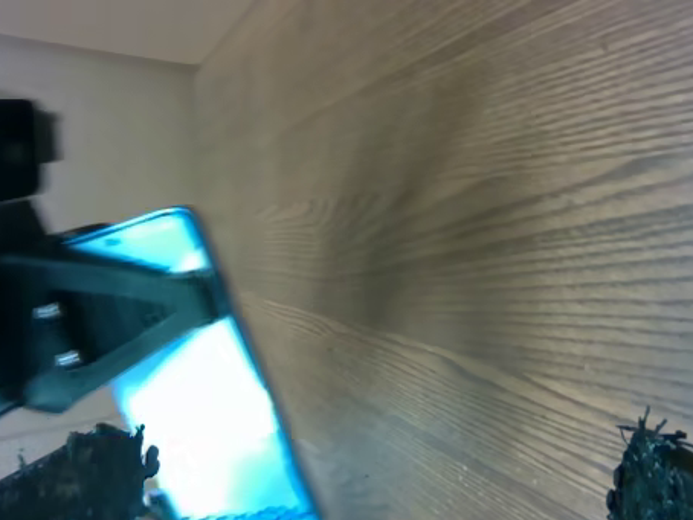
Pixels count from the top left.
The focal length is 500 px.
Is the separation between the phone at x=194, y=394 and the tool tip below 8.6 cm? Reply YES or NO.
NO

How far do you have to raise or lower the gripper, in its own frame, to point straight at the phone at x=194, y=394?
down 6.6 cm

